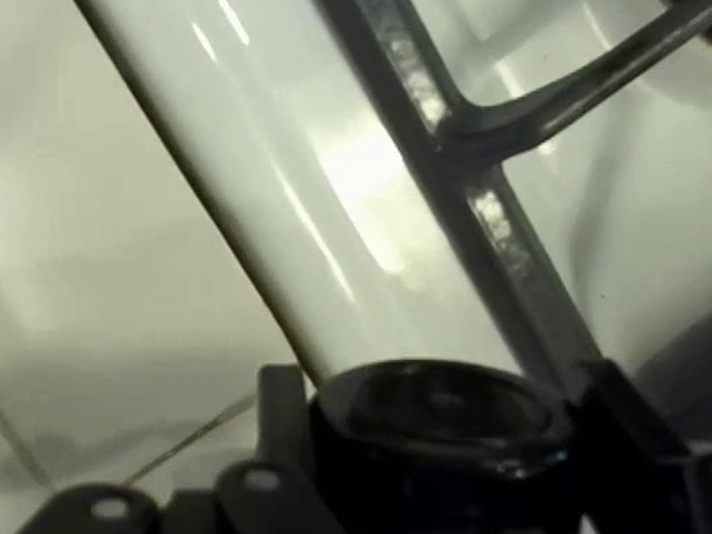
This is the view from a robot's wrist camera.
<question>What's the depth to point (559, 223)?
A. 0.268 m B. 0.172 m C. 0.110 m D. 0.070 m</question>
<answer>A</answer>
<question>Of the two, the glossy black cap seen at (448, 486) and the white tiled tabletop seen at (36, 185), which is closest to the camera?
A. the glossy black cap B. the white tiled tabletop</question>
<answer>A</answer>
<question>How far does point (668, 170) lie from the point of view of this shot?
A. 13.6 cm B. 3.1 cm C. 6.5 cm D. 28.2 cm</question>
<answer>D</answer>
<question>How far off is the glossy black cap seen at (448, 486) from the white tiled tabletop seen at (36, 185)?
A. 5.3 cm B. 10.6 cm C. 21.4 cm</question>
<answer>B</answer>
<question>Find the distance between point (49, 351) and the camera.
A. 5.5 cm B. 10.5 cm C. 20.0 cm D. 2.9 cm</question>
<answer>C</answer>
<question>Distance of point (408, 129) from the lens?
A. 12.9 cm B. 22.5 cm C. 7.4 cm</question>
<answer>B</answer>
